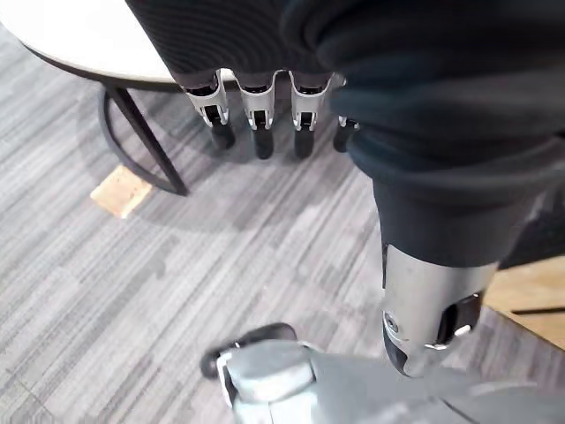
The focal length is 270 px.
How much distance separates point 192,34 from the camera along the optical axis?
2.73 inches

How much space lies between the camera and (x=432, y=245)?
0.066 meters

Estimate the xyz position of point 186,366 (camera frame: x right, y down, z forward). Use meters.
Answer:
(-0.204, 0.289, 0.524)

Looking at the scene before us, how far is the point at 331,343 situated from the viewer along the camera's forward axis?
543mm

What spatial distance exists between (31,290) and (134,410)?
13.40 inches

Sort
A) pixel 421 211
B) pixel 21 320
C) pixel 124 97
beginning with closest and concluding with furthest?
pixel 421 211 < pixel 124 97 < pixel 21 320

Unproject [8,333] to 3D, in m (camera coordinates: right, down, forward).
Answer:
(-0.573, 0.233, 0.530)

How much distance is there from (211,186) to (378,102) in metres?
0.657

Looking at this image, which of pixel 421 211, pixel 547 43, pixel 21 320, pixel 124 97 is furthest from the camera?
pixel 21 320

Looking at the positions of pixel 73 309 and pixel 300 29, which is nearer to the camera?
pixel 300 29

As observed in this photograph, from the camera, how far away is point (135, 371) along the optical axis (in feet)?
1.696

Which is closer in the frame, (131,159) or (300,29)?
(300,29)

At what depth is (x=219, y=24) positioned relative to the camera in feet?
0.213

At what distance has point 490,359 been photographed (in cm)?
54.1

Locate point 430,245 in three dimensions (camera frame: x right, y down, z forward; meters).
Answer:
(0.035, 0.006, 0.066)

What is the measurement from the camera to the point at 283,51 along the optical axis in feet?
0.242

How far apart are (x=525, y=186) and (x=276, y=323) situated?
0.547 m

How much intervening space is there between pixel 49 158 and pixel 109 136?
0.177 m

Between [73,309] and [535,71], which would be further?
[73,309]

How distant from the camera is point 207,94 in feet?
0.370

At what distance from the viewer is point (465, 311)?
7.6cm

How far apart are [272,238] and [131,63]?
41.3cm

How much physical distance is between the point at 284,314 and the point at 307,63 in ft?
1.788
